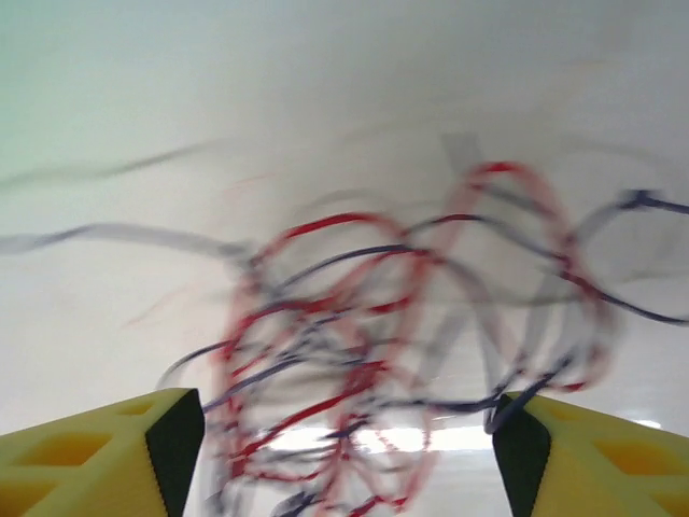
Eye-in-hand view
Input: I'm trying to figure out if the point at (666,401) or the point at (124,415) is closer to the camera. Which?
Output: the point at (124,415)
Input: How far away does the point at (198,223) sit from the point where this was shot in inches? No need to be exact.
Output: 7 inches
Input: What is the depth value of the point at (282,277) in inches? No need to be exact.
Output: 7 inches
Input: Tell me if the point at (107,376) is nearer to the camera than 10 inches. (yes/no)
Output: yes
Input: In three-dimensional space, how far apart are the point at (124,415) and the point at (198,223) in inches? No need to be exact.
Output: 4 inches
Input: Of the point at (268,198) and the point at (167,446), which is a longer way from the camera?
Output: the point at (268,198)
